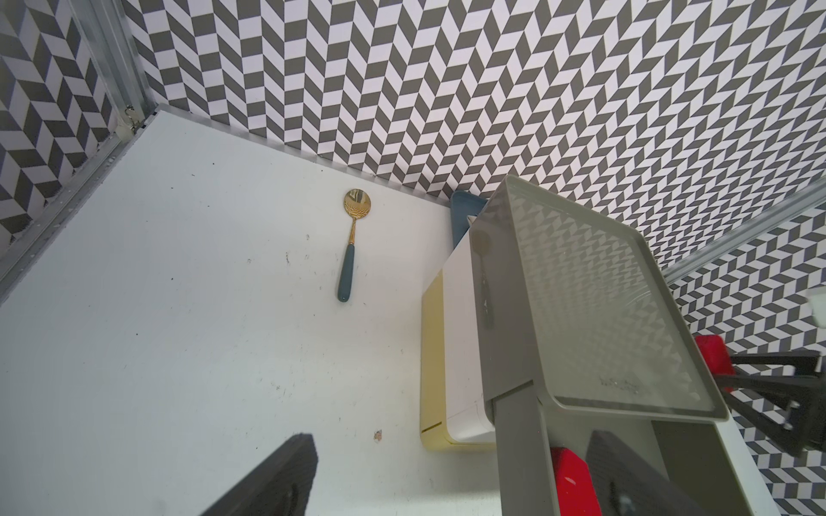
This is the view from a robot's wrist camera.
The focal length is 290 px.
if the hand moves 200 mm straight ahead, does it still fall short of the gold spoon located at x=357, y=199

yes

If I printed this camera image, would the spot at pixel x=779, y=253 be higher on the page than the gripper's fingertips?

Yes.

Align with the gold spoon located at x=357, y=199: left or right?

Left for the gold spoon located at x=357, y=199.

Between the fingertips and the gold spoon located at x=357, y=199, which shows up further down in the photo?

In the photo, the fingertips appear further down.

